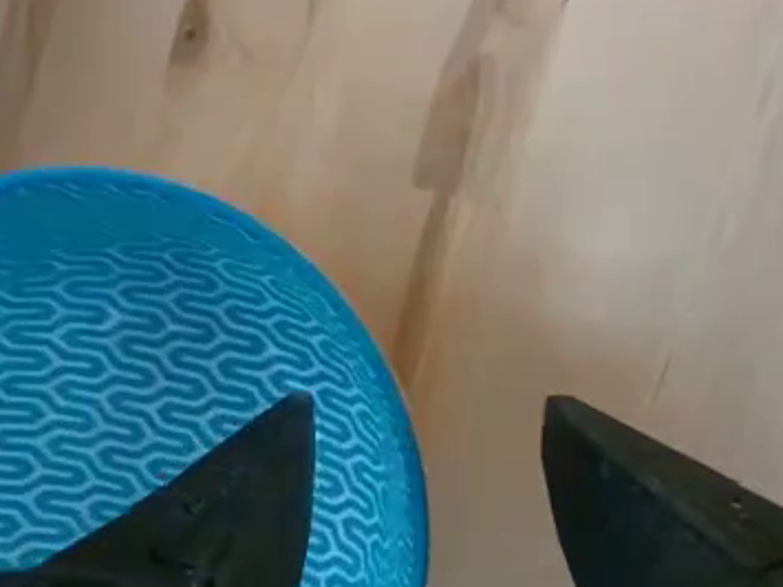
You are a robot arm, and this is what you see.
For alignment with the blue wave-patterned bowl at pixel x=51, y=382, the direction of travel is left.
Along the tool axis, the blue wave-patterned bowl at pixel x=51, y=382 sits beyond the tool tip by 0.032 metres.
